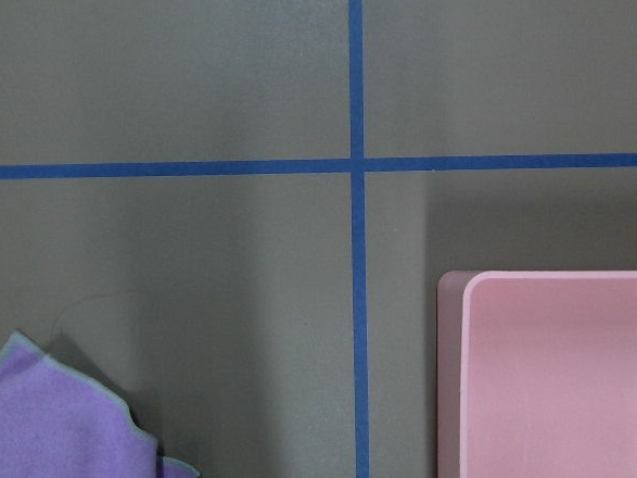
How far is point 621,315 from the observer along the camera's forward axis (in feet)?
1.196

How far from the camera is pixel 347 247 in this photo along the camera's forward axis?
370 mm

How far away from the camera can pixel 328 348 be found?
1.221ft

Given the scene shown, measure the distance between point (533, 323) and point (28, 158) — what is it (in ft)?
1.278

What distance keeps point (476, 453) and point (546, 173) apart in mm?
212

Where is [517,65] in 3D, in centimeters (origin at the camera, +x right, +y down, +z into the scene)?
(14.6, -12.7, 36.4)

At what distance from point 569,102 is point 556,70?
0.026 metres

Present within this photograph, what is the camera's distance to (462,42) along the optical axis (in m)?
0.364

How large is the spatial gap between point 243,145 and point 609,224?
0.276 meters

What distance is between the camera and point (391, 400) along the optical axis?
0.373m

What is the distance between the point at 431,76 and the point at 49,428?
369 millimetres

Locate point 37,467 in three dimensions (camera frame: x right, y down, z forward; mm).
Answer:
(-191, 156, 347)

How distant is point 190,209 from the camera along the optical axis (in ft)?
1.216

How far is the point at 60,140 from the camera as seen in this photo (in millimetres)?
370

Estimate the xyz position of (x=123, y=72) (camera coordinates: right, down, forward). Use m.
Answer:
(-0.143, -0.122, 0.368)

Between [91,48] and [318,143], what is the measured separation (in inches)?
7.10

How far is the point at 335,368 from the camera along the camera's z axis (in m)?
0.373

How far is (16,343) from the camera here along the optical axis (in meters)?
0.377

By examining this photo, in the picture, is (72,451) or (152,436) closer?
(72,451)
